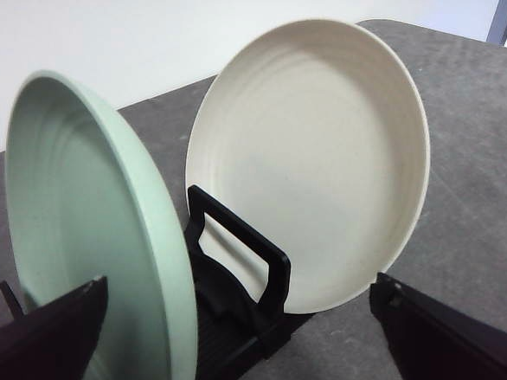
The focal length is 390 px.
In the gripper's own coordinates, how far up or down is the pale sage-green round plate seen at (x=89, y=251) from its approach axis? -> Down: 28 millimeters
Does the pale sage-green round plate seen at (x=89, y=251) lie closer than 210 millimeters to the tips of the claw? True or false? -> True
